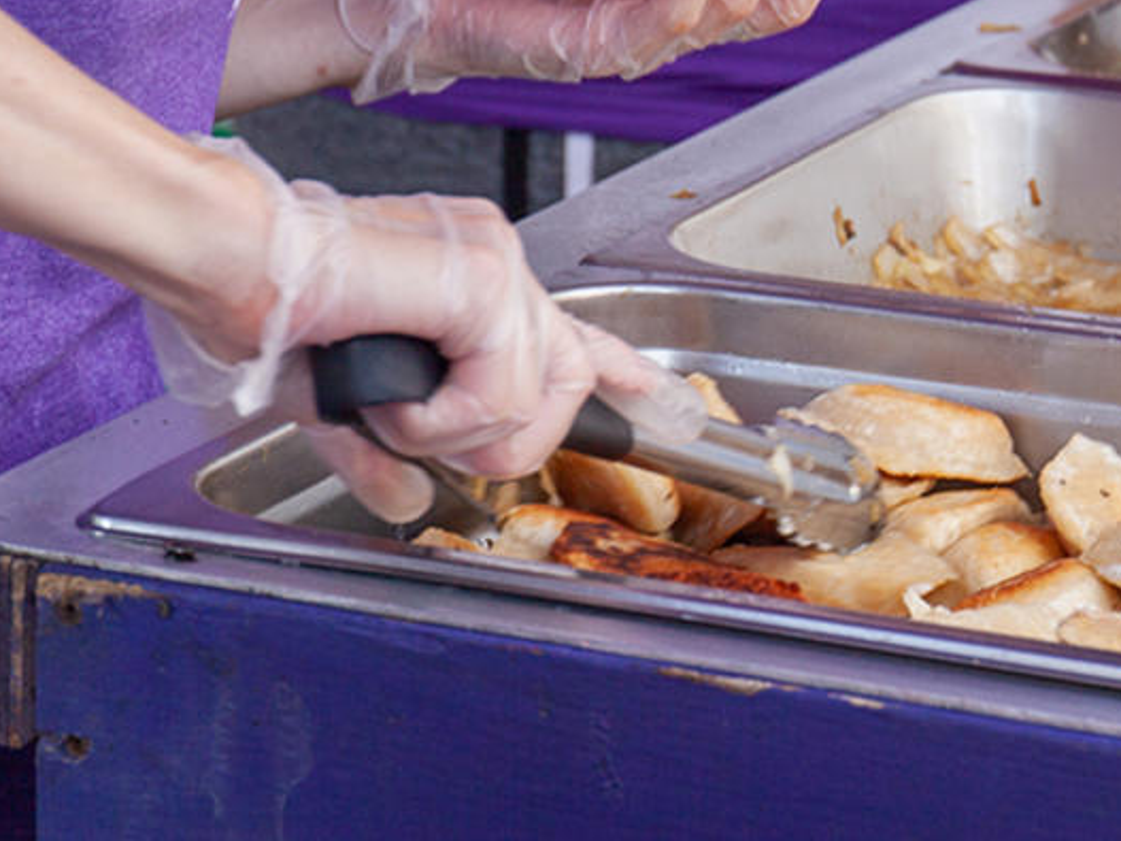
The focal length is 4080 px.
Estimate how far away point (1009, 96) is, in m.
1.39
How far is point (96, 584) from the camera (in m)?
0.97
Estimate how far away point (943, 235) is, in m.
1.35
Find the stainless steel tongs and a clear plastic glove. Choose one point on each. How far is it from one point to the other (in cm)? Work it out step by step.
Stainless steel tongs: pixel (709, 456), depth ≈ 101.6 cm
Clear plastic glove: pixel (598, 20), depth ≈ 119.8 cm
Offset in the image plane ≈ 12.0 cm
Depth offset = 119.8 − 101.6 = 18.2 cm
Total distance = √(offset in the image plane² + depth offset²) = √(12.0² + 18.2²) = 21.8 cm
